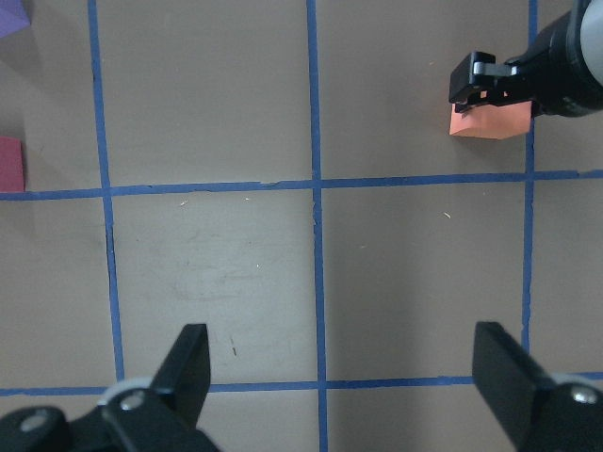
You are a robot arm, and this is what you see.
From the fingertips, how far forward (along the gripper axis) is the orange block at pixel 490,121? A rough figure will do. I'd say 30 centimeters.
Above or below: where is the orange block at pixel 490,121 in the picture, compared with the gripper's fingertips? The orange block at pixel 490,121 appears above the gripper's fingertips in the picture.
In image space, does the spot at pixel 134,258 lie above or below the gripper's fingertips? The spot at pixel 134,258 appears above the gripper's fingertips in the picture.
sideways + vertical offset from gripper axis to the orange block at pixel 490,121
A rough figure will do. Shift 16 centimeters right and 8 centimeters up.
